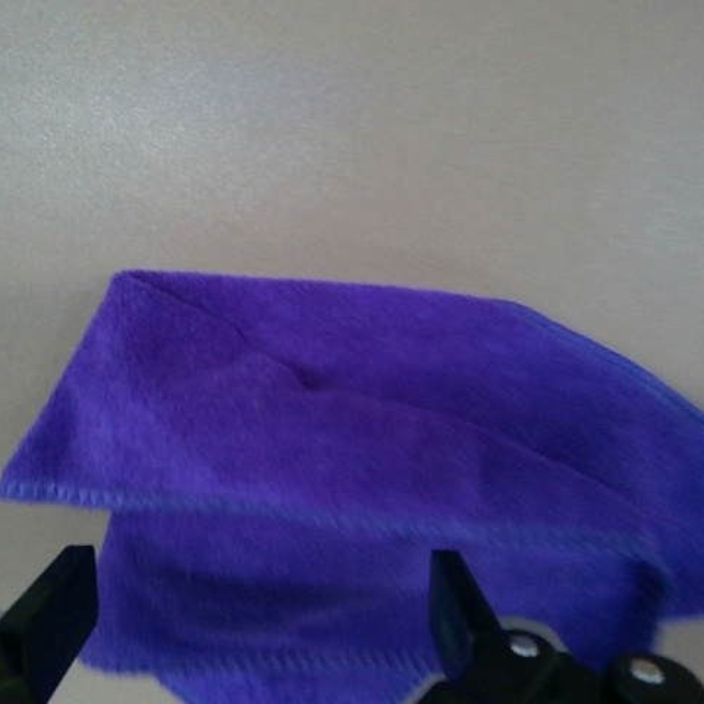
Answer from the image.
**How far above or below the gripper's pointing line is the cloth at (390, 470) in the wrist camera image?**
3 cm up.

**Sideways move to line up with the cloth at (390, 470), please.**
3 cm right.

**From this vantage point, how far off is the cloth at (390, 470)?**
15 cm.

